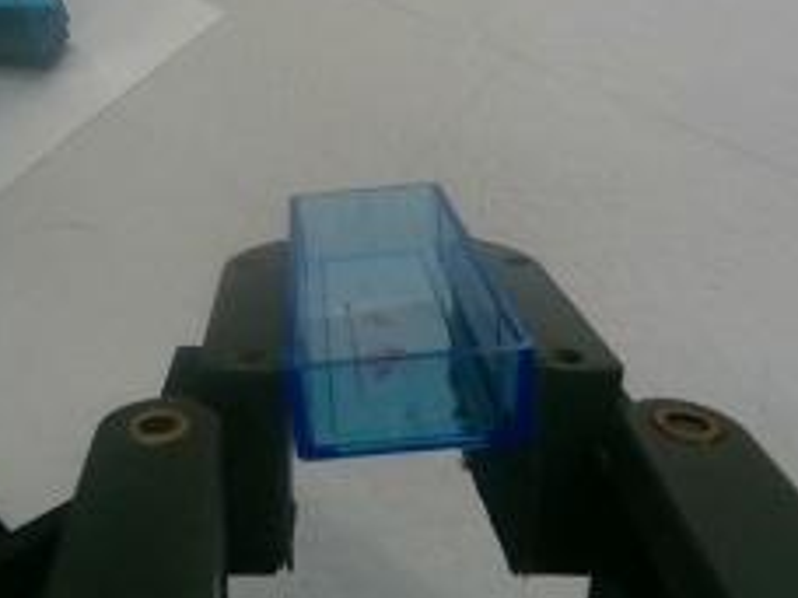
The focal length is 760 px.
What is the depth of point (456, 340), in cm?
8.1
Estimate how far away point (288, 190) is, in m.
0.229
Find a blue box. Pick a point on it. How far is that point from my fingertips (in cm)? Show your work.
Where the fingertips would meet: pixel (366, 305), depth ≈ 11.2 cm
Blue box: pixel (407, 361), depth ≈ 7.7 cm
Forward = object depth - fingertip depth = 7.7 - 11.2 = -3.5 cm
Right of the fingertips ≈ 0.1 cm
Down from the fingertips ≈ 0.4 cm
Straight-line distance = √(forward² + right² + down²) = √((-3.5)² + 0.1² + 0.4²) = 3.5 cm
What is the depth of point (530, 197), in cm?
21.3
